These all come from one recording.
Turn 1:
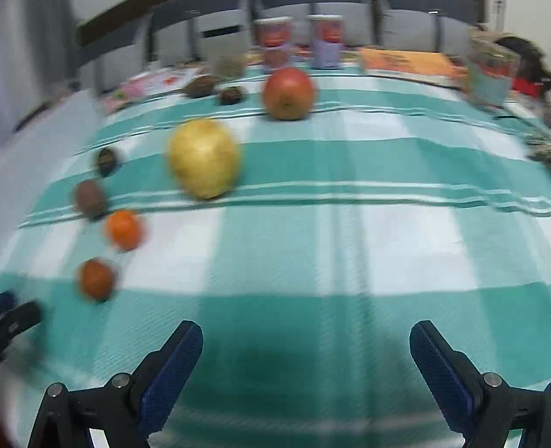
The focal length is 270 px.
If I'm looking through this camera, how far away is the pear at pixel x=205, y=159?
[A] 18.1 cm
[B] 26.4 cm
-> A
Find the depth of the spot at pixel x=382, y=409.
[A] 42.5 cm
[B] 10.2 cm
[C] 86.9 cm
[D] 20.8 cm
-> B
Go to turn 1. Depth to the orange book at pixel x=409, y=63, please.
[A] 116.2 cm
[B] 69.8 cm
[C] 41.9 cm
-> C
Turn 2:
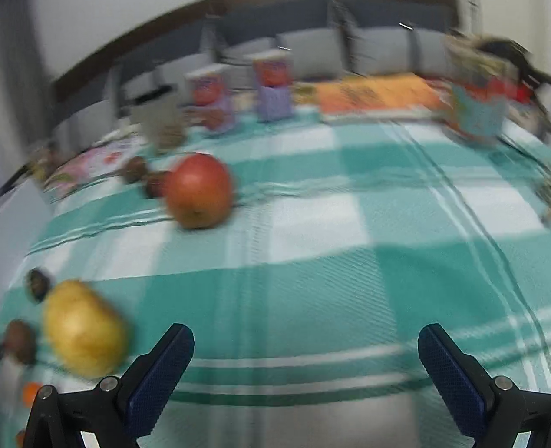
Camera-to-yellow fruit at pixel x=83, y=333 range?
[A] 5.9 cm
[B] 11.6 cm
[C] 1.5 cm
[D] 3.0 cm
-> B
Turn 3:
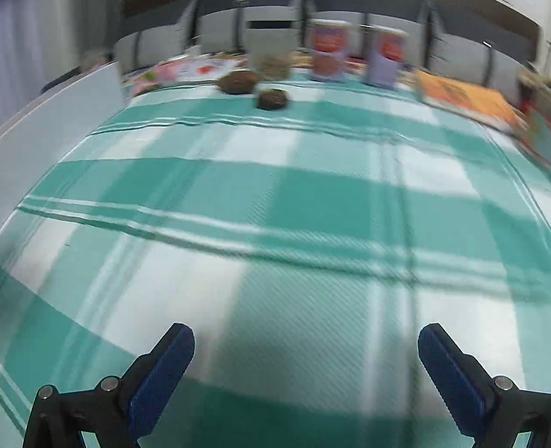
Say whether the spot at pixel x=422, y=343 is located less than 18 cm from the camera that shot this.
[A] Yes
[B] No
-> A
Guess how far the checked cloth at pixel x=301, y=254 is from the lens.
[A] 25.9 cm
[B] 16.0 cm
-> B
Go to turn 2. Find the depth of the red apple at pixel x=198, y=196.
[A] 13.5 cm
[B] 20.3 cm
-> B
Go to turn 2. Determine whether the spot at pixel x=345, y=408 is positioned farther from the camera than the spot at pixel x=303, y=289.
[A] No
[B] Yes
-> A
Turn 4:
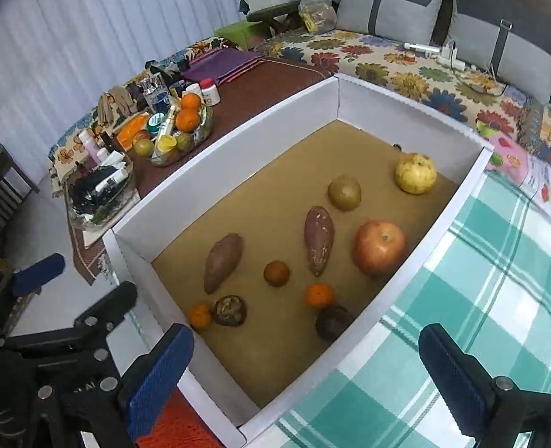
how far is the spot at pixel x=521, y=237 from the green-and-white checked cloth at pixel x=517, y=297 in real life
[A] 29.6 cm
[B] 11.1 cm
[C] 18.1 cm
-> B
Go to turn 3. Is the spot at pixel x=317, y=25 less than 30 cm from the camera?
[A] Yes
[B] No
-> B
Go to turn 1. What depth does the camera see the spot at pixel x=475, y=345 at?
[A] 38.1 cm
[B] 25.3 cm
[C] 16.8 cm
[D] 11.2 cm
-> D
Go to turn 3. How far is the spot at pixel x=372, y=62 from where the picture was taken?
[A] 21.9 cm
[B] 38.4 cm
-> B
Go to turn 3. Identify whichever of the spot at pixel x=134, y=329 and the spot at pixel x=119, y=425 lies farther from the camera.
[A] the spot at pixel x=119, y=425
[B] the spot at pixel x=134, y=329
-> B
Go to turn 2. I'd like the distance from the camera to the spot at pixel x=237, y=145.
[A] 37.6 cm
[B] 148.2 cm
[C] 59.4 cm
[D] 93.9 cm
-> A
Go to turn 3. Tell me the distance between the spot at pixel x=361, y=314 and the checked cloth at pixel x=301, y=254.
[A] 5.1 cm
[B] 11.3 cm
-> A
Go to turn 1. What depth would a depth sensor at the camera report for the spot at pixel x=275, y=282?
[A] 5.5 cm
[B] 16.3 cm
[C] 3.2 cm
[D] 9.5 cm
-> B
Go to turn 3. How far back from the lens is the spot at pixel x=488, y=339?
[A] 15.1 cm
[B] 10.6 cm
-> B
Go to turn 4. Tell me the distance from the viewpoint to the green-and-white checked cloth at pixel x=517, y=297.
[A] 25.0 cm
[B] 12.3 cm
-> A
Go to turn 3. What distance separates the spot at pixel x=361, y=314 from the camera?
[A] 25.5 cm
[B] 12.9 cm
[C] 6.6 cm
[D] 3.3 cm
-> B
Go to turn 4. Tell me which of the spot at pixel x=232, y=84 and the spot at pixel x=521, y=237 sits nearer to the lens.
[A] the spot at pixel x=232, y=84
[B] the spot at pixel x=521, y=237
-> B
